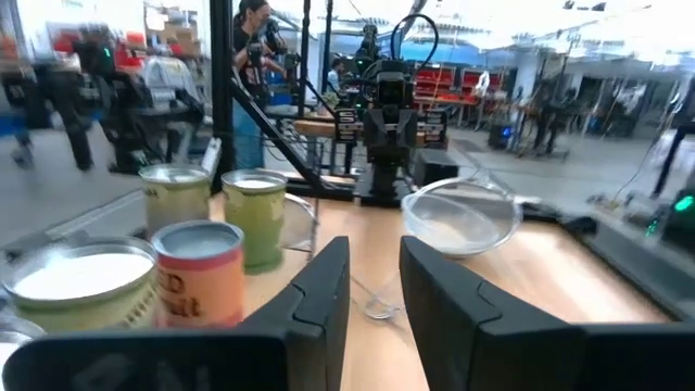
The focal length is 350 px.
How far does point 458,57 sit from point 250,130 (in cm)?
483.4

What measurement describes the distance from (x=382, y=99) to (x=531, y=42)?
17.051ft

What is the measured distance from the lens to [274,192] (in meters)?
0.363

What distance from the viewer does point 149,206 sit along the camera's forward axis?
353mm

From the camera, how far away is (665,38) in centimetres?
427.5

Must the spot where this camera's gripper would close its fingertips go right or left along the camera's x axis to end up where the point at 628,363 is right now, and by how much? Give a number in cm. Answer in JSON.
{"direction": "right", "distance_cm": 1.7}

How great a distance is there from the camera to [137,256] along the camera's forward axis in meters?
0.212

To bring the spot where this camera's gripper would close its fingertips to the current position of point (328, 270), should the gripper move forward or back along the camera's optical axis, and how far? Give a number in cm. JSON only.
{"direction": "back", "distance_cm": 3.0}

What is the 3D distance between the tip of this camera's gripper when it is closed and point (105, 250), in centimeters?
19.4

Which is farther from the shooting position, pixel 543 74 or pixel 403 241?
pixel 543 74

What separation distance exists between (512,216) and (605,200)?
14.068ft

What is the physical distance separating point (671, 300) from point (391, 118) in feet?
1.510

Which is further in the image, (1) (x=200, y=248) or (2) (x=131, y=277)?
(1) (x=200, y=248)

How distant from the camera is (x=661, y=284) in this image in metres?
0.498

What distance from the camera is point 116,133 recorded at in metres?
0.818

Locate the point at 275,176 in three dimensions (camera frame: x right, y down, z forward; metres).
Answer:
(-0.080, -0.022, 0.395)

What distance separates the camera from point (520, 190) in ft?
12.578

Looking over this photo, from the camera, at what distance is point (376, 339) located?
14.31 inches

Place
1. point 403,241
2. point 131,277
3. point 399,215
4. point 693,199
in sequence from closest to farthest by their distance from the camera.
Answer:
point 403,241 < point 131,277 < point 399,215 < point 693,199

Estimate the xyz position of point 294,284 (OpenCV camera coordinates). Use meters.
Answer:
(-0.011, 0.018, 0.072)

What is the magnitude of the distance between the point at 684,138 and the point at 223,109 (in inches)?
186.16

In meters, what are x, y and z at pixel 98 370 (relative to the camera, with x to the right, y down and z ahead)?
(-0.024, 0.017, 0.034)

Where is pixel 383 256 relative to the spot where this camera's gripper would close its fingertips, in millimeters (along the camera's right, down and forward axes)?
(46, 75, 433)

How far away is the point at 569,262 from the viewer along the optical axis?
576mm

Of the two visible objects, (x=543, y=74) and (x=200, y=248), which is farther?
(x=543, y=74)

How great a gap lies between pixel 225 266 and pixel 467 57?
542.6 centimetres

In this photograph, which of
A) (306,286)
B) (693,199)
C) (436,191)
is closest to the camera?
(306,286)
